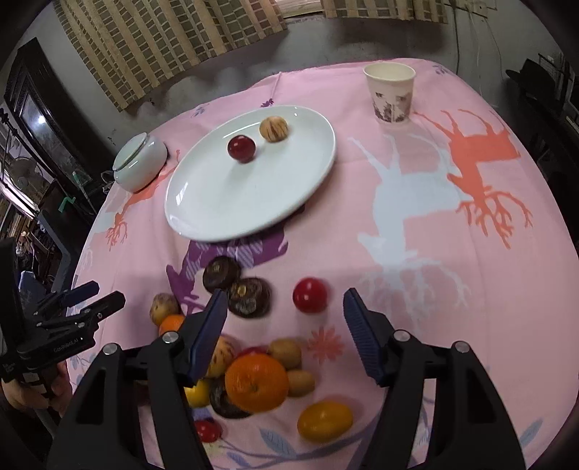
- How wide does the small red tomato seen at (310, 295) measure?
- 3.1 centimeters wide.
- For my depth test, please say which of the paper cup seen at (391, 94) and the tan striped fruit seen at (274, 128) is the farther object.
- The tan striped fruit is deeper.
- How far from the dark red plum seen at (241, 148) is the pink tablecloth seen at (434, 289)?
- About 29.6 centimeters.
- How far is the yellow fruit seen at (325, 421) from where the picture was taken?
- I'd estimate 11.6 centimeters.
